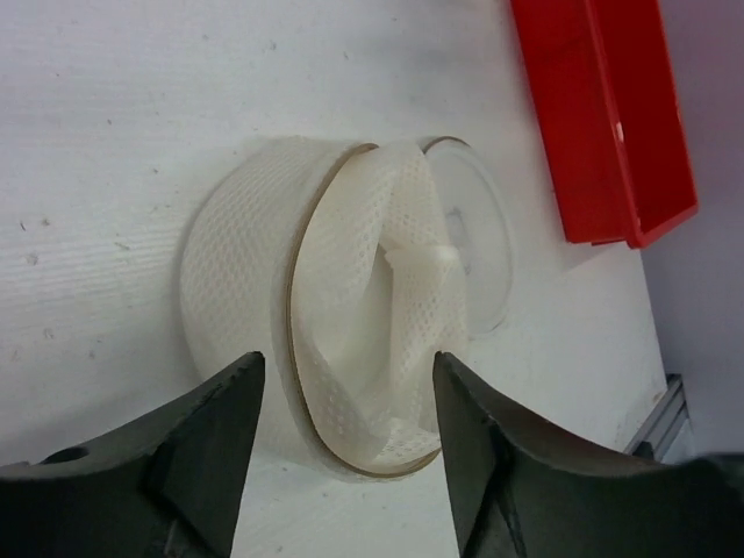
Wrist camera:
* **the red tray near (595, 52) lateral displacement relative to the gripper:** Right by 21.8 centimeters.
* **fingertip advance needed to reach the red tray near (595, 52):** 36.8 centimeters.
